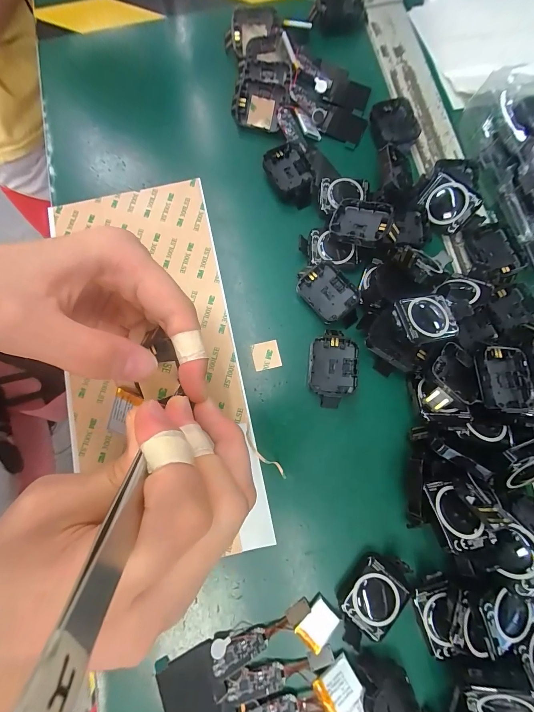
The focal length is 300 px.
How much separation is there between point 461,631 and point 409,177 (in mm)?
310

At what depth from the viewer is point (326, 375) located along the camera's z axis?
8.34 inches

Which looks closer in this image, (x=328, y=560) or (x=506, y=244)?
(x=328, y=560)

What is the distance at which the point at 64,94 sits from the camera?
45.0 centimetres

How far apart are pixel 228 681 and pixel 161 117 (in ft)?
1.908

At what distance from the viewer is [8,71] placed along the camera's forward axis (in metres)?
0.436

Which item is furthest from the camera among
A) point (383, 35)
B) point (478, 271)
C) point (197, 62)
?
point (197, 62)

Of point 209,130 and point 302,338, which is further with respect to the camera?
point 209,130

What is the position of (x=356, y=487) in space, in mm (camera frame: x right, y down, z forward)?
(61, 90, 208)

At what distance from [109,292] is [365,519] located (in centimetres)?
20.9

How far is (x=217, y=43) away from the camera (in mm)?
276

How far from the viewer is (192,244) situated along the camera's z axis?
9.44 inches

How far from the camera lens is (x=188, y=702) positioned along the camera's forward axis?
0.176 metres

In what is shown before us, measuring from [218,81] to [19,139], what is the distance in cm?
36.7

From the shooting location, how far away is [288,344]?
0.768 ft

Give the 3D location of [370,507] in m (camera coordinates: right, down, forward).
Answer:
(0.070, 0.102, 0.205)

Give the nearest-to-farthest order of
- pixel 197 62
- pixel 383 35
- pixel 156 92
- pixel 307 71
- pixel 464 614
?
pixel 464 614, pixel 307 71, pixel 383 35, pixel 197 62, pixel 156 92

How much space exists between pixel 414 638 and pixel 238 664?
0.108 meters

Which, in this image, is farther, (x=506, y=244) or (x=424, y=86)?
(x=424, y=86)

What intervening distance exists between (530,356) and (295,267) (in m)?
0.171

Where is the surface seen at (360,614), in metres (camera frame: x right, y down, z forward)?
(0.056, 0.155, 0.183)

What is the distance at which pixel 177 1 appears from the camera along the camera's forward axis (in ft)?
0.938

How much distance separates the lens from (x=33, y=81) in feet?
1.480
